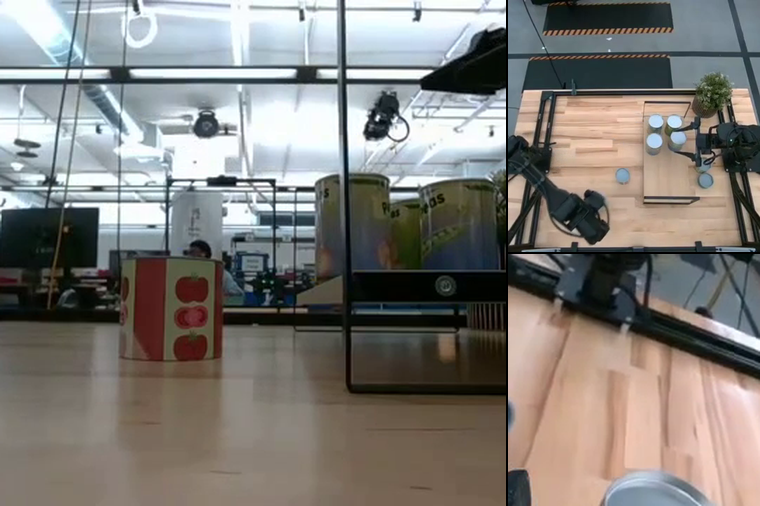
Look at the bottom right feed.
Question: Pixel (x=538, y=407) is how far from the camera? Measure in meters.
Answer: Approximately 0.48 meters.

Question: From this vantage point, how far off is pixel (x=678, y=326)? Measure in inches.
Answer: Estimated at 30 inches.

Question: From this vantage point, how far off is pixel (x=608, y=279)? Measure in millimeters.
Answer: 683 millimeters or so.

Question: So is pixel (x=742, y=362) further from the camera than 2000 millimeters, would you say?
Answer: no

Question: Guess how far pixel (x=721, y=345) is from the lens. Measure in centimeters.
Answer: It's 77 centimeters away.

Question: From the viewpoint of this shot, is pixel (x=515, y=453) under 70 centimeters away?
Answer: yes

